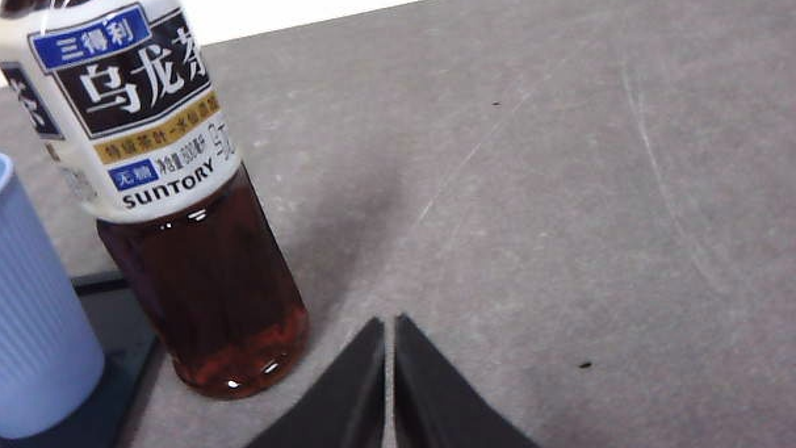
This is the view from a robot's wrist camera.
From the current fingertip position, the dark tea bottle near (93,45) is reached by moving 85 mm left, 50 mm up and 72 mm forward.
